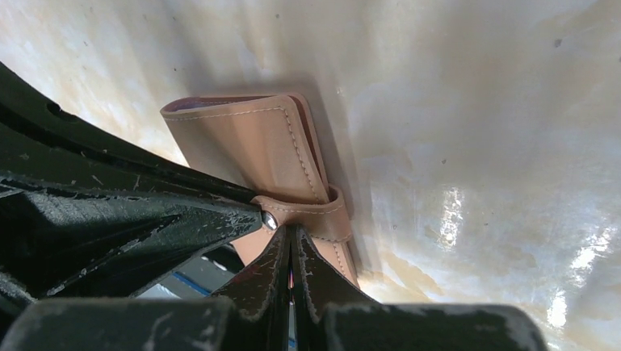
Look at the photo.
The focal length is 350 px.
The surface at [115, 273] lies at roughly 5.0 inches from the camera.
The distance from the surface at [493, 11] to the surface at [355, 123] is 2.0 inches.
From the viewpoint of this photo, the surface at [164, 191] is 4.6 inches away.
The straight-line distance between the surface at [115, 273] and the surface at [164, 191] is 1.6 inches.
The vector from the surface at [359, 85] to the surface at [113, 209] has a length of 3.5 inches.
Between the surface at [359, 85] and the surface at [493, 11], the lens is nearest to the surface at [493, 11].
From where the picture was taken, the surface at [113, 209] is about 4.4 inches away.
